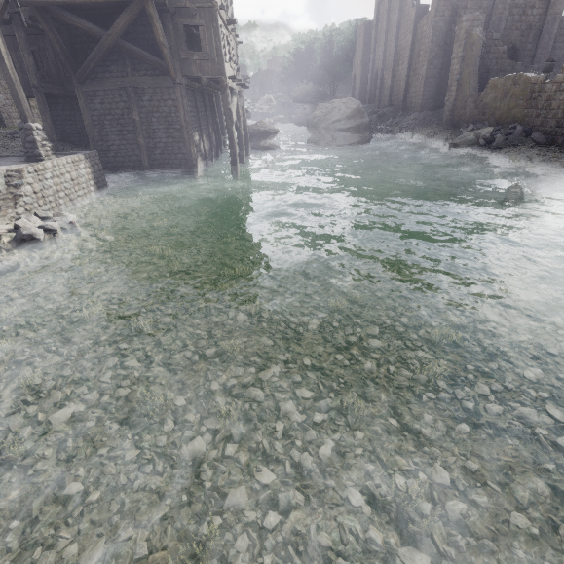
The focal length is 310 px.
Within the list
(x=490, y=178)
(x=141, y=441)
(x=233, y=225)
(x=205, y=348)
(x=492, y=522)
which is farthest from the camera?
(x=490, y=178)

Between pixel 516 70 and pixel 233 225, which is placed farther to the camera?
pixel 516 70

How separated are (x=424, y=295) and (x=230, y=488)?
5.27 metres

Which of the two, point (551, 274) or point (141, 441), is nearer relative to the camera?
point (141, 441)

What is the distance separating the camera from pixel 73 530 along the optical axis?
9.59ft

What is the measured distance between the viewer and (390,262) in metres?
8.08

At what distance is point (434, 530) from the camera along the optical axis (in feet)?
9.66

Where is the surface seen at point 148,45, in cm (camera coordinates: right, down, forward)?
(-631, -1118, 1474)

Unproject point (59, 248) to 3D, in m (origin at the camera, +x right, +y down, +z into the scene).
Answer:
(-5.89, -0.88, 8.20)

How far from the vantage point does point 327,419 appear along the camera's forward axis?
13.2 ft

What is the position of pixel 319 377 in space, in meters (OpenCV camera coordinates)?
(0.57, 1.43, 4.66)

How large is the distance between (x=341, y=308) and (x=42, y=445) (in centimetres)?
501

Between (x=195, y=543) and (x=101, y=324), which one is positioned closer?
(x=195, y=543)

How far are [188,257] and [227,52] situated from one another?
15.1 m

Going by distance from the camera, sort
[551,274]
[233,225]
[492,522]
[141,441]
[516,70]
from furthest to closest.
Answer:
[516,70] → [233,225] → [551,274] → [141,441] → [492,522]

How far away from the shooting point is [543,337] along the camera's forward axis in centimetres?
540

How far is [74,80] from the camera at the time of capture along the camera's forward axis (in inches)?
600

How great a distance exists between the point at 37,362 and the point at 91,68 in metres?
15.8

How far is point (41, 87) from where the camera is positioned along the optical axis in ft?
51.2

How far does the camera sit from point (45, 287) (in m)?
6.68

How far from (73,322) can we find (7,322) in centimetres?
116

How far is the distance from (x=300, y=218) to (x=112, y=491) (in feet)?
31.2

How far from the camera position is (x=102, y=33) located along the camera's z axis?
13.6m
